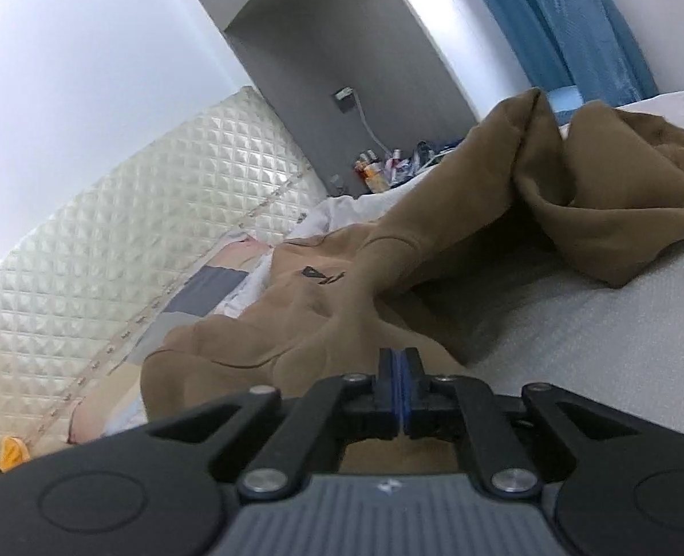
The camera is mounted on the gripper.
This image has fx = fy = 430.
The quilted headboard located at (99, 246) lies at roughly 99.0 centimetres from the camera.
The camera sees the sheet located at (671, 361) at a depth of 22.7 centimetres.
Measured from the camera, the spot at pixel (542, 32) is 175.2 centimetres away.
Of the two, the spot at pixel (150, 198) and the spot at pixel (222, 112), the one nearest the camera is the spot at pixel (150, 198).
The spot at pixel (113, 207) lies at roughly 103.1 centimetres from the camera.
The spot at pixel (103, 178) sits 102.1 centimetres from the camera.
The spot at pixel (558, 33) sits 115.7 centimetres from the camera.
